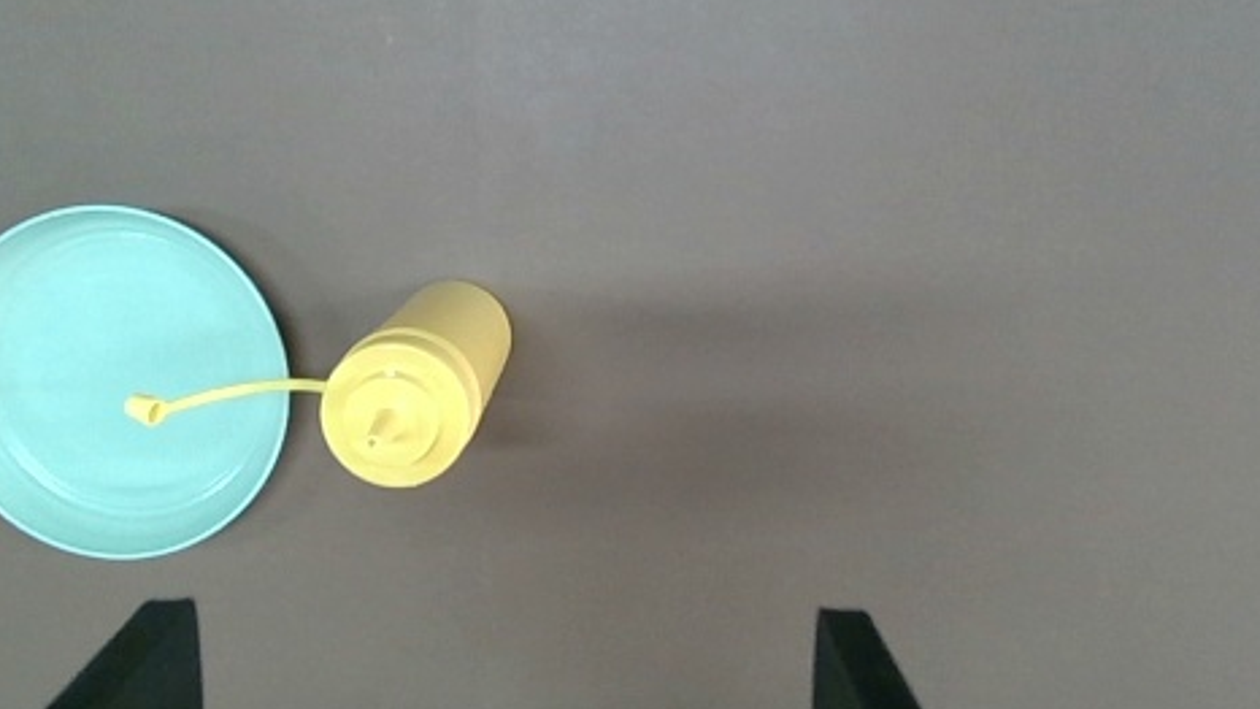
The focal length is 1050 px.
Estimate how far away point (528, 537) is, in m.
0.599
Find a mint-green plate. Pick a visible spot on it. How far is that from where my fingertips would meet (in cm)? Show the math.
Where the fingertips would meet: at (516, 634), depth ≈ 16.4 cm
Mint-green plate: at (95, 304), depth ≈ 58.0 cm
Ahead = object depth − fingertip depth = 58.0 − 16.4 = 41.6 cm
Right of the fingertips ≈ -26.2 cm
Down from the fingertips ≈ -3.1 cm
Distance = √(ahead² + right² + down²) = √(41.6² + (-26.2)² + (-3.1)²) = 49.3 cm
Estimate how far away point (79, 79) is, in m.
0.574
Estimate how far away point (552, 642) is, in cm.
60.6
